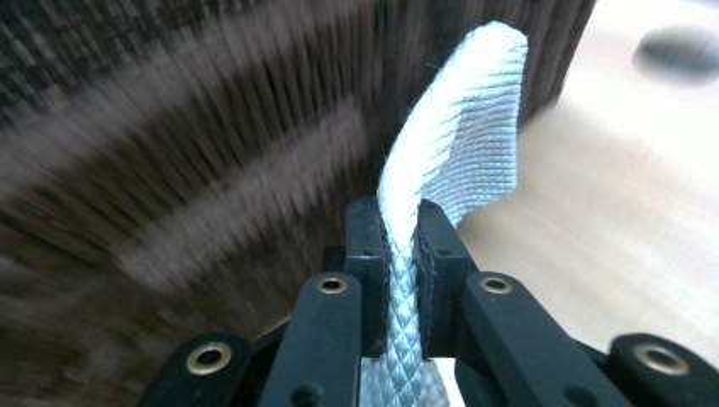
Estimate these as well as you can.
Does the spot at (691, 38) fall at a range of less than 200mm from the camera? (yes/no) no
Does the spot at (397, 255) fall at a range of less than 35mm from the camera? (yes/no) no
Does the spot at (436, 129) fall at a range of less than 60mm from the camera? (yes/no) no
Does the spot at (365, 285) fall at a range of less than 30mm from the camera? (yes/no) no
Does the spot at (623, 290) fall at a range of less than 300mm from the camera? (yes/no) yes
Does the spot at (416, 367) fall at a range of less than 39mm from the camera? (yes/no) no
